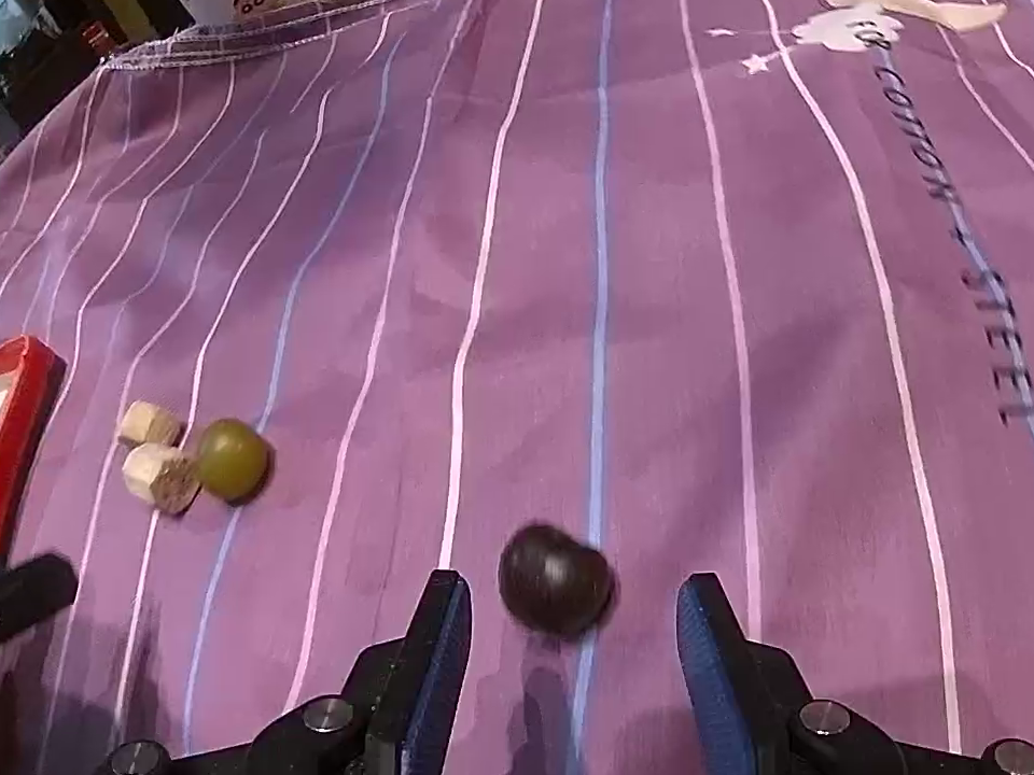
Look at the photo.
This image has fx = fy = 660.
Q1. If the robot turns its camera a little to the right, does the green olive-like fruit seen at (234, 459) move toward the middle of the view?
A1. No.

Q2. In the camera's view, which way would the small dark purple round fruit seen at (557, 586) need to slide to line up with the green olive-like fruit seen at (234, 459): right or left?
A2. Left.

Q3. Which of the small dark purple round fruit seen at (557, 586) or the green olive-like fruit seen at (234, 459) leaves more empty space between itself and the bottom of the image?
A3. The green olive-like fruit.

